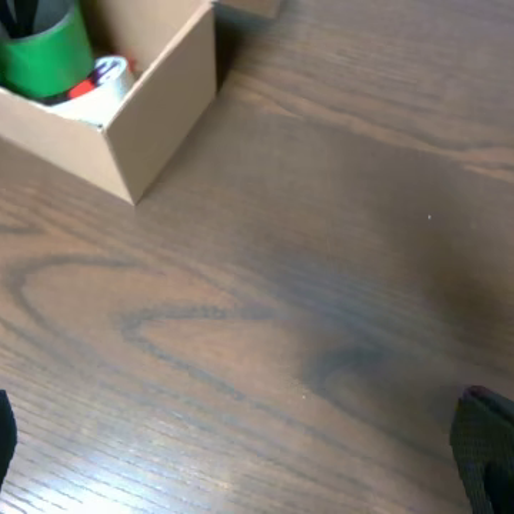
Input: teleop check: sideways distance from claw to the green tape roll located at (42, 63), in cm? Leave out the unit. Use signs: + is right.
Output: -14.0
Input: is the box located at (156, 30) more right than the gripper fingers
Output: No.
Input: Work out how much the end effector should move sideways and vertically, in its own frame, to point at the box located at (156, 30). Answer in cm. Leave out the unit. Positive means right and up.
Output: [-6.6, 8.2]
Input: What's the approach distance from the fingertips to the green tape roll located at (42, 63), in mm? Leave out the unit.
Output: 293
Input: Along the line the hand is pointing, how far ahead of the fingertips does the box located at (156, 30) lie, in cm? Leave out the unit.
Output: 36.6
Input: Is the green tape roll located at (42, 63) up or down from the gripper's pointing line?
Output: up
